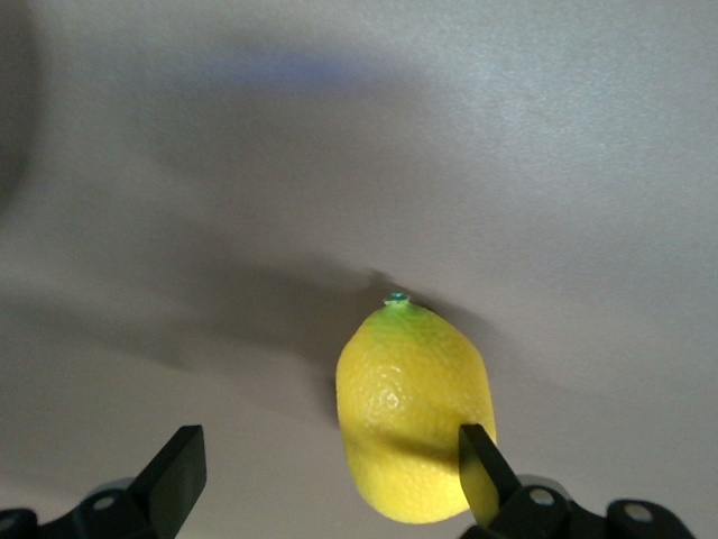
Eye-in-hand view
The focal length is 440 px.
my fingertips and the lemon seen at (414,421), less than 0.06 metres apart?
Yep
